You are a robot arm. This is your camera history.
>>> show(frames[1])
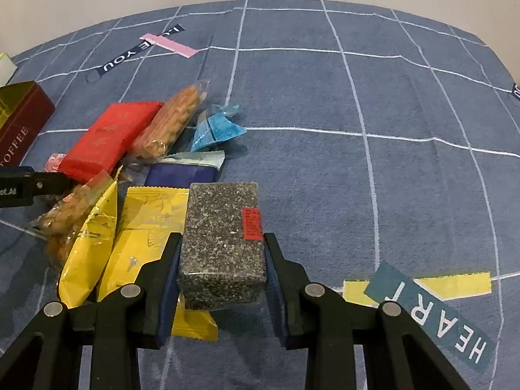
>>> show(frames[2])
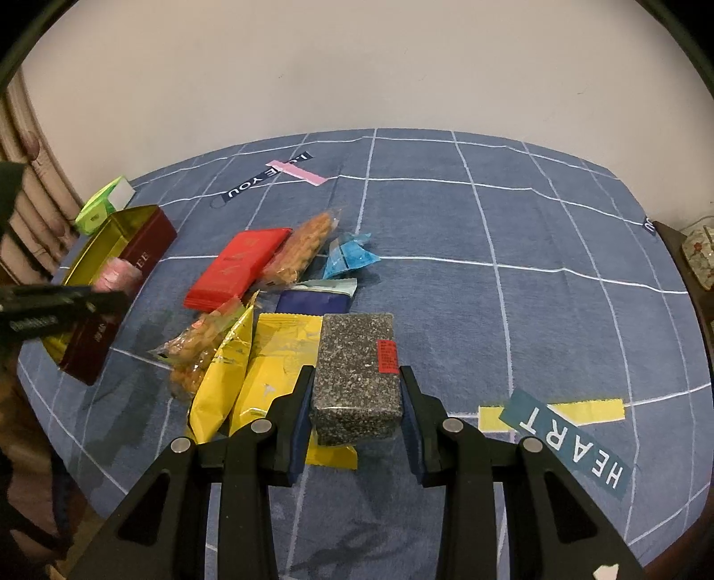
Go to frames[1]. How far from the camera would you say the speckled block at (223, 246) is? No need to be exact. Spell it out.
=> ten centimetres
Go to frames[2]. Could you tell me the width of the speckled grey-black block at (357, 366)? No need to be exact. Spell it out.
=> three centimetres
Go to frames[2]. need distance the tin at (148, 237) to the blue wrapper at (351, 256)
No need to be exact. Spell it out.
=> twenty-six centimetres
